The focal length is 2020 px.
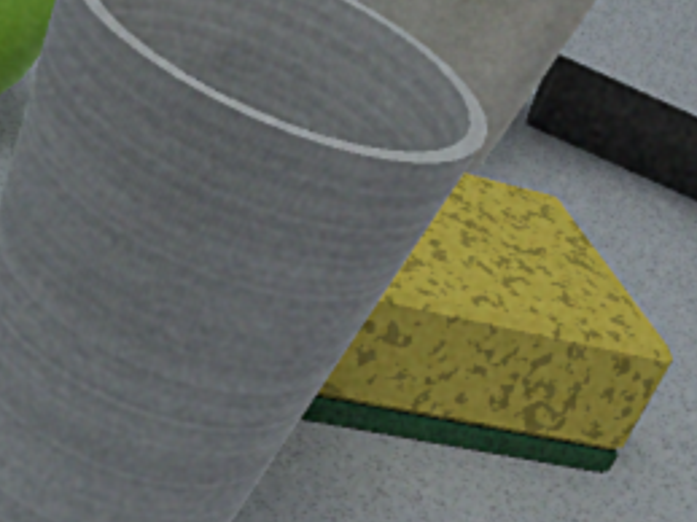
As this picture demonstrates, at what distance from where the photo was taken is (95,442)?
32.1cm

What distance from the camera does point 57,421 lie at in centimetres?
32.1

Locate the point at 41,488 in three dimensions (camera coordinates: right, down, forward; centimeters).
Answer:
(-4.9, 3.6, 32.8)

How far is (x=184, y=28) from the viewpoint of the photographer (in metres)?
0.351

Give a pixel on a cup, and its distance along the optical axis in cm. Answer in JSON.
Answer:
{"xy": [178, 259], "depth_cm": 30.2}

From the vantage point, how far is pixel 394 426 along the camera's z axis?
43.2 centimetres

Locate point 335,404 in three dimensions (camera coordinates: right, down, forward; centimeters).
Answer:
(-0.3, 3.0, 42.4)

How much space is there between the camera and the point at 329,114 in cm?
35.6

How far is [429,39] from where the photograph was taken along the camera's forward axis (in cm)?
55.4

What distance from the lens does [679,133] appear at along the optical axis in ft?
2.070

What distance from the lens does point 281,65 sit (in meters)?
0.357
